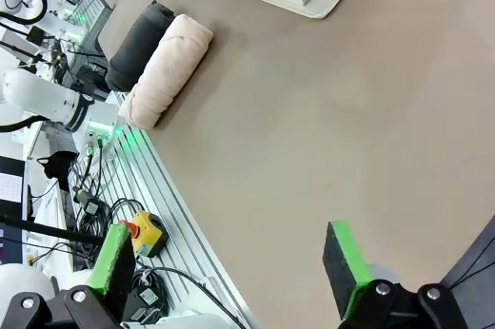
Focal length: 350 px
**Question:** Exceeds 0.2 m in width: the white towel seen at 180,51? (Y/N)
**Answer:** N

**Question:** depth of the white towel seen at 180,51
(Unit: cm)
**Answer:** Somewhere near 55.0 cm.

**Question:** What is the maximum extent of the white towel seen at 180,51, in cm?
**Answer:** 21.4 cm, roughly.

